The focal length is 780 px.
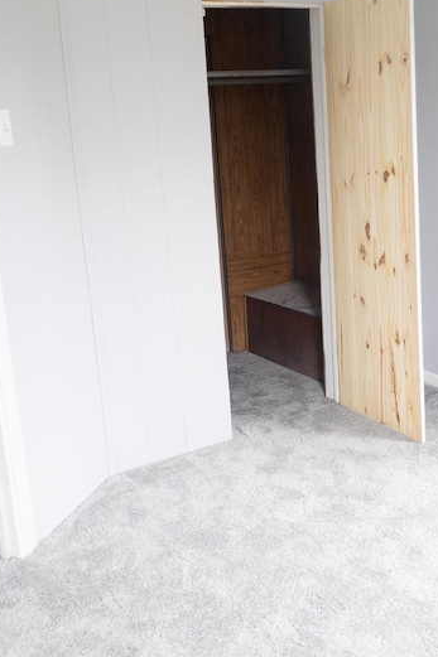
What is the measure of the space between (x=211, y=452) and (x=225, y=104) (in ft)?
7.22

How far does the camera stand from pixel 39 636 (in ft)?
7.59

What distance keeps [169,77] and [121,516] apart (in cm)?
173

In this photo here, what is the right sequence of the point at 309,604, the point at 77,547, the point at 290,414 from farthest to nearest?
1. the point at 290,414
2. the point at 77,547
3. the point at 309,604

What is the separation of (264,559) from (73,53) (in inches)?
76.7

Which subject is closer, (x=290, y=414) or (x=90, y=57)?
(x=90, y=57)

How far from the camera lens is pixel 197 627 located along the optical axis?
228 centimetres

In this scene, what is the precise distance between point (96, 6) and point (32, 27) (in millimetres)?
315

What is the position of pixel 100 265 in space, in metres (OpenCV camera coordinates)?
(-0.47, -0.25, 3.11)

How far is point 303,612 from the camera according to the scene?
230 centimetres

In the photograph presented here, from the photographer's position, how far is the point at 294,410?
3.85m

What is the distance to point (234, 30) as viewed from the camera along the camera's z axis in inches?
178

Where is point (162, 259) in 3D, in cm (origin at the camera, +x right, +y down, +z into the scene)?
(-23, -29, 324)

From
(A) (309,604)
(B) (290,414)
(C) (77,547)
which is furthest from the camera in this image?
(B) (290,414)

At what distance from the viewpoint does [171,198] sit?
320 cm

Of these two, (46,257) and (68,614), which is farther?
(46,257)

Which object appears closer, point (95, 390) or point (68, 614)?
point (68, 614)

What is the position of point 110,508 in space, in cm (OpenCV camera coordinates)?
(-41, 68, 302)

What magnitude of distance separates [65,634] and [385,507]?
1195mm

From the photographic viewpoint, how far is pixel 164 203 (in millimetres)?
3194

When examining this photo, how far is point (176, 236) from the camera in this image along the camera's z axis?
325 centimetres

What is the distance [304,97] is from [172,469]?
2.49 metres

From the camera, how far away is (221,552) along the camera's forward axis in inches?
104
